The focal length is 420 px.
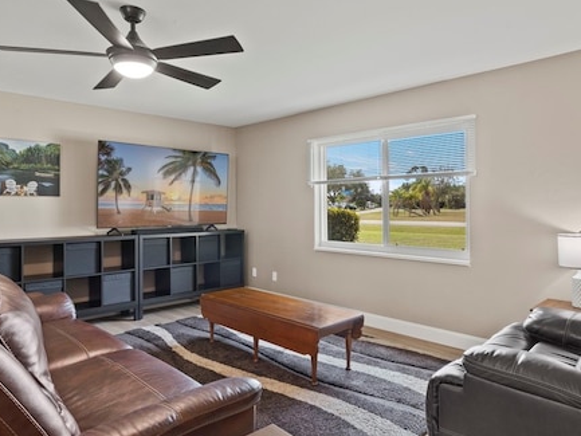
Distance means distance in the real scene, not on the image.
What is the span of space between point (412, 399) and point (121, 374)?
69.7 inches

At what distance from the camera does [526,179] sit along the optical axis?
3.22m

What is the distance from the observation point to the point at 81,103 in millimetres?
4580

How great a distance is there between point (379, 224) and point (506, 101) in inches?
66.0

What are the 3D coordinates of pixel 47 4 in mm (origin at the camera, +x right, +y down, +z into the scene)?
(-1338, -1180, 2307)

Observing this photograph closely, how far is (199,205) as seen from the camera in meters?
5.39

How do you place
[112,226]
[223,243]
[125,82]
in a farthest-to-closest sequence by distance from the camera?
[223,243] → [112,226] → [125,82]

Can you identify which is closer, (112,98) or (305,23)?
(305,23)

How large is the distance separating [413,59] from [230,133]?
3.30 meters

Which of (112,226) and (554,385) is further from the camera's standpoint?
(112,226)

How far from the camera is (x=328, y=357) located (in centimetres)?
340

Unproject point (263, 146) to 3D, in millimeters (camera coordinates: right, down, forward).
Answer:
(-349, -944, 5491)

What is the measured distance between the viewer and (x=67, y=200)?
4.56 m

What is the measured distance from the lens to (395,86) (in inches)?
152

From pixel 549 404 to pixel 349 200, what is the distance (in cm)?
319

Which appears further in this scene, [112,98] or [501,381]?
[112,98]

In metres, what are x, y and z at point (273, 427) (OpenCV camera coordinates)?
(-0.05, 0.63, 1.28)

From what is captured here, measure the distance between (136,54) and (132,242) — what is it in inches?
111

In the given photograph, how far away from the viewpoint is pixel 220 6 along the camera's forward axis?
232cm

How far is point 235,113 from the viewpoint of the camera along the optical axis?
4.99m

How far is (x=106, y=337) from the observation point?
2593 millimetres

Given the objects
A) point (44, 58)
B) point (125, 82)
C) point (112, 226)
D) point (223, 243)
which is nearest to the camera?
point (44, 58)

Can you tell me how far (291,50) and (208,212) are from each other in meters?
2.96
